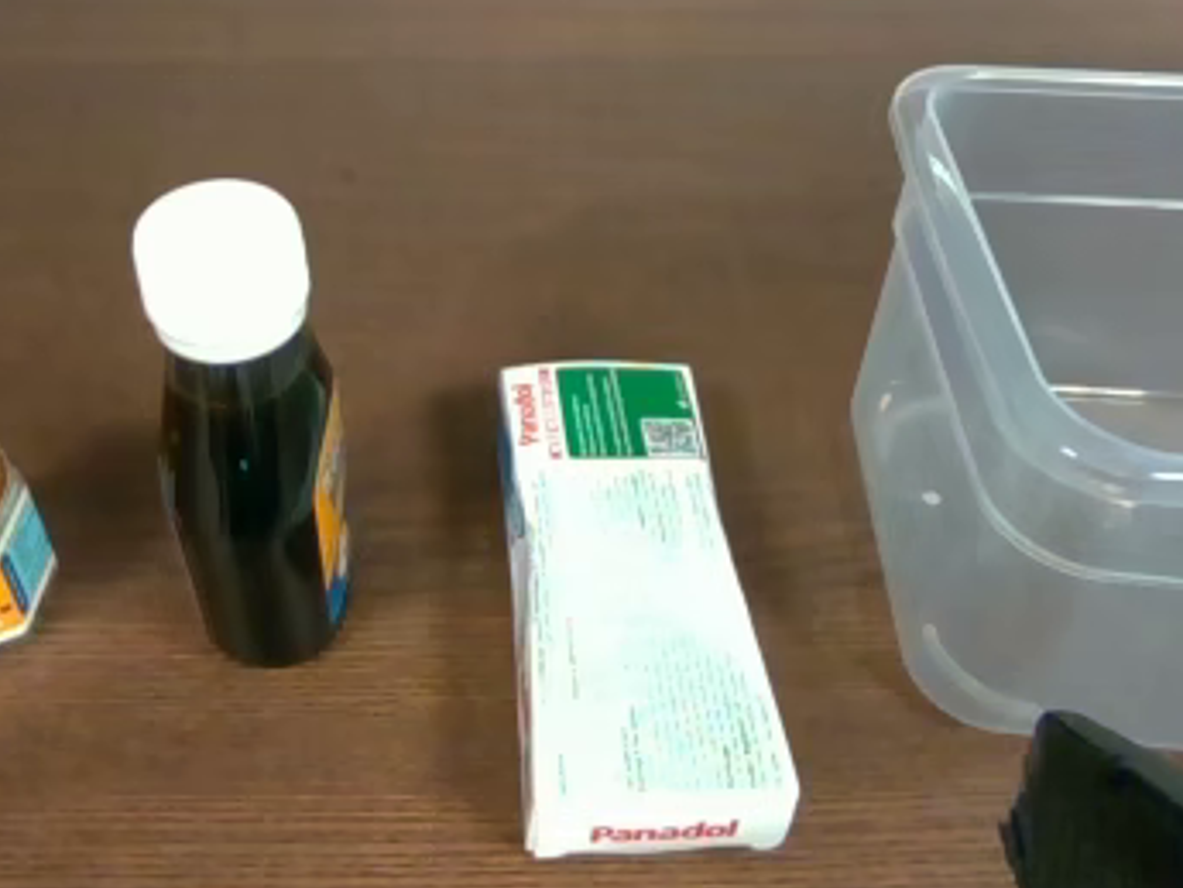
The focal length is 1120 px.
Can you estimate how wide the white cap actually is? Answer: 2.9 cm
